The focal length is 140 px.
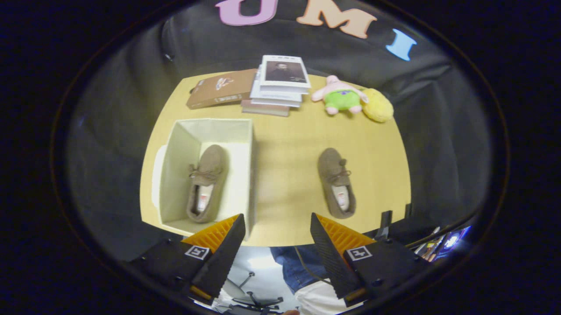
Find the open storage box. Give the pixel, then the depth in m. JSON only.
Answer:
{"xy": [175, 175], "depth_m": 0.271}

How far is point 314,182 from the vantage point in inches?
16.76

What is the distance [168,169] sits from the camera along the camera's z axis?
0.805ft

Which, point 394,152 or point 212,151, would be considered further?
point 394,152

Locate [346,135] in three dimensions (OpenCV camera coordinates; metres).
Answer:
(0.235, -0.117, 0.493)

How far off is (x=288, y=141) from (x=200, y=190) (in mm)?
310

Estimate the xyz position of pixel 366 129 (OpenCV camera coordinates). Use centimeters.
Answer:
(34.7, -16.4, 51.9)

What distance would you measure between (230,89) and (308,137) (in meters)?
0.33

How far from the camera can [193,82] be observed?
1.650ft

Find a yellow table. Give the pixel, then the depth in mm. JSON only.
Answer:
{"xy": [285, 144], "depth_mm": 452}

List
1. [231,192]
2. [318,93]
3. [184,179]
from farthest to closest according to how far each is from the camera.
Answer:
[318,93], [231,192], [184,179]

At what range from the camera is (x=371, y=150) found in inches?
19.26

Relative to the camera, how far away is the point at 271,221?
1.233 feet

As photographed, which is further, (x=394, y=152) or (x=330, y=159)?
(x=394, y=152)

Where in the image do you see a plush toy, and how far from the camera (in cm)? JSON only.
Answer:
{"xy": [342, 98], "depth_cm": 43.4}

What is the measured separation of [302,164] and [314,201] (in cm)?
13.4

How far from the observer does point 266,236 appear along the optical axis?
362mm

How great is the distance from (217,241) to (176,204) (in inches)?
11.30

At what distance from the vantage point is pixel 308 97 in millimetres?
529

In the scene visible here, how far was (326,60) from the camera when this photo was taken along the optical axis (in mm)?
572
